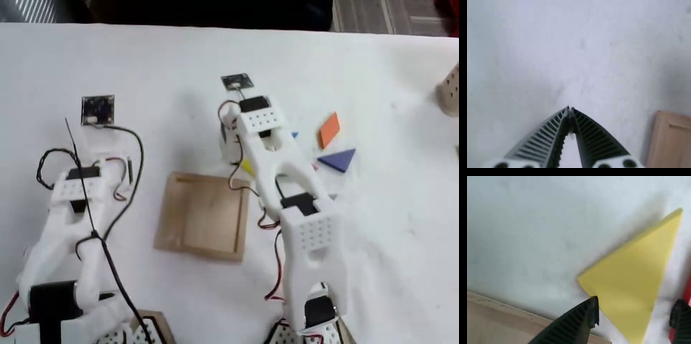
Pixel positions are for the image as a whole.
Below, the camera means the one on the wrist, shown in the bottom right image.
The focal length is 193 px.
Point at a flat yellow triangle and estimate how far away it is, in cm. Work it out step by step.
Location: (633, 269)
Edge pixels: (598, 261), (661, 281)
Apparent span = √((661 - 598)² + (281 - 261)²) = 66 px
Actual span ≈ 4.4 cm
Distance from the camera = focal length × actual span / apparent span = 193 × 4.4 / 66 = 12.9 cm
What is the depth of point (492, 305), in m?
0.14
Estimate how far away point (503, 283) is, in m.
0.14
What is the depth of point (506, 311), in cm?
14.1
